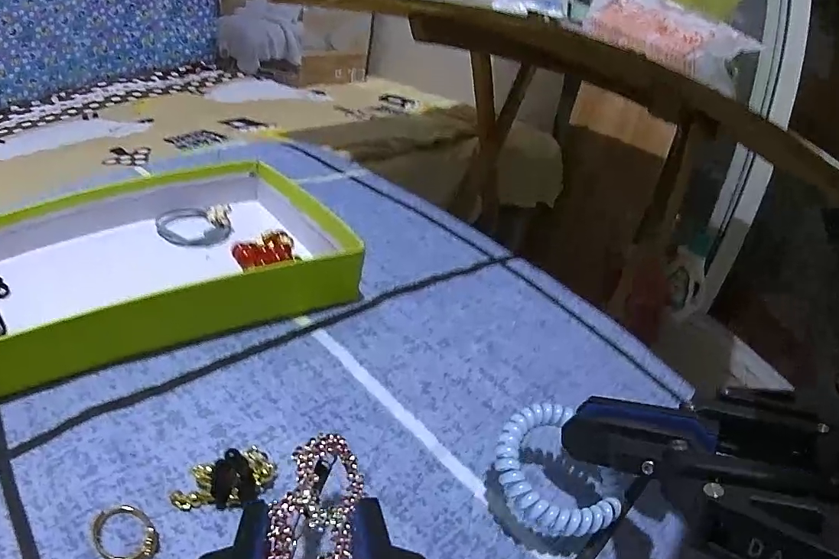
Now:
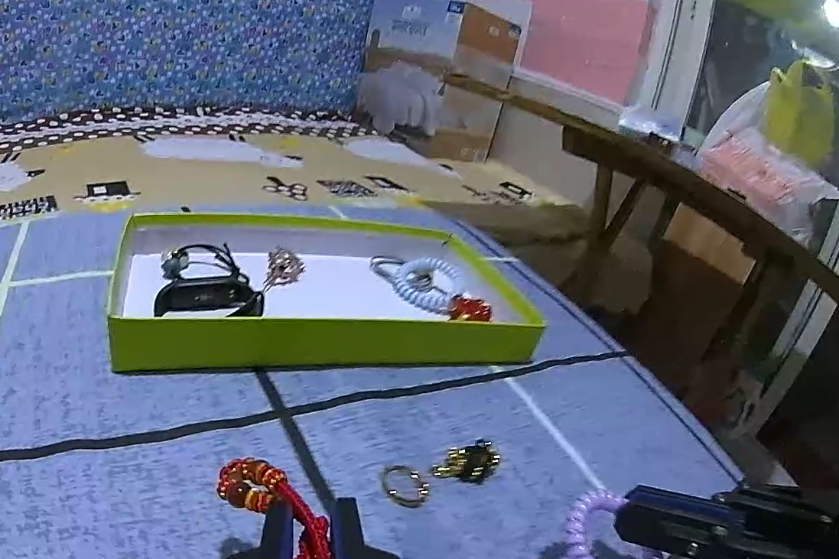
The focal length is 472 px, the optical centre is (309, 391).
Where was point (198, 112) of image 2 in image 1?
[53, 100]
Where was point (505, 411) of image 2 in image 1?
[304, 382]
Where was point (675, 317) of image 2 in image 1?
[596, 203]
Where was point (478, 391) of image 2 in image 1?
[266, 363]
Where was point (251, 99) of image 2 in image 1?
[107, 71]
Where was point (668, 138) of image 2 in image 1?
[550, 14]
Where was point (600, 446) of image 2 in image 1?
[461, 401]
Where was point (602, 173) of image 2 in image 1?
[477, 61]
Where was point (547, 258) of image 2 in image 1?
[432, 164]
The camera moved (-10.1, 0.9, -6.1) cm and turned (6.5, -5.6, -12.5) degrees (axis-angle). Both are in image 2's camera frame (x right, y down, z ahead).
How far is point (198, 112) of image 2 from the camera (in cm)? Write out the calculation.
Same point in image 1: (53, 100)
Lens distortion: too large to triangulate
Depth ≈ 118.8 cm
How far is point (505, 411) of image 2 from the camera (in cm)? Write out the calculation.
Same point in image 1: (304, 382)
Lens distortion: too large to triangulate
Depth ≈ 26.5 cm
